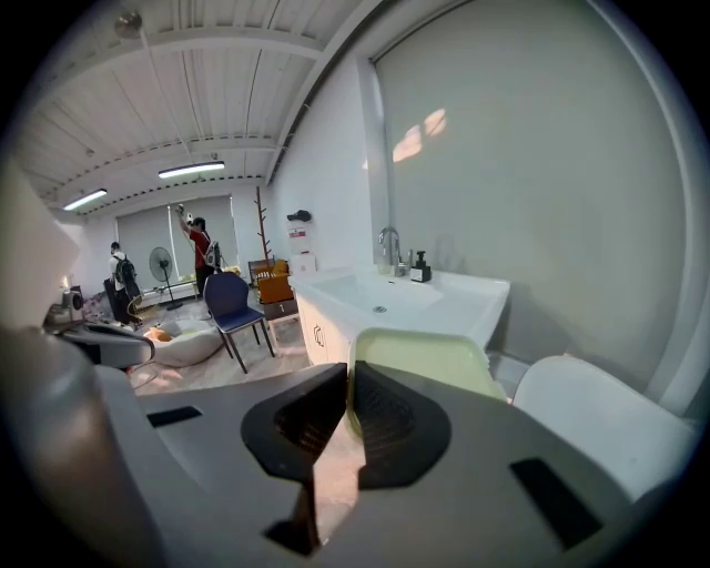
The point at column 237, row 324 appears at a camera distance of 1.25 metres.
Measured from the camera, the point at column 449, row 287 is 0.69 metres away.
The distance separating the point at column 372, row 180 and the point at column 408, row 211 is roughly 0.32 metres.
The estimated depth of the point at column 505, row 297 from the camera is 0.49 metres.
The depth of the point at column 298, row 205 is 2.24 metres.
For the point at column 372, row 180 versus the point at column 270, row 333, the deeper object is the point at column 270, row 333.
